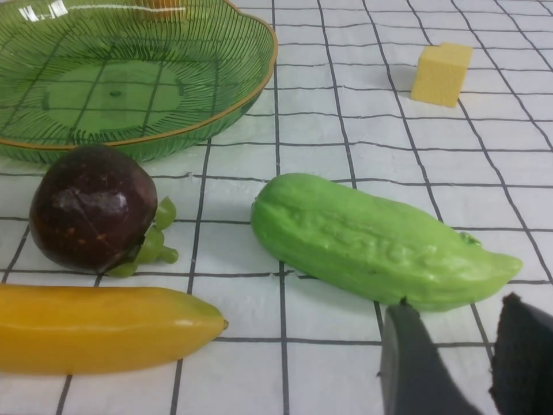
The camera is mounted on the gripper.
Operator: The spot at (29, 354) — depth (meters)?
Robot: 0.213 m from the camera.
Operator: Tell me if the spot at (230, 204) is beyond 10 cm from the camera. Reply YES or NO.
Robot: YES
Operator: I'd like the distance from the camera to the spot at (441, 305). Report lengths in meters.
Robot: Approximately 0.246 m.
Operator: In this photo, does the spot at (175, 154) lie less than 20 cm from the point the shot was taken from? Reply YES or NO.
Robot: NO
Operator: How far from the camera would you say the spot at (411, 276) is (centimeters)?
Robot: 23.8 cm, roughly.
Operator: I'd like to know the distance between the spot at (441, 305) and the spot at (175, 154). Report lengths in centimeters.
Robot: Straight line: 19.7 cm.
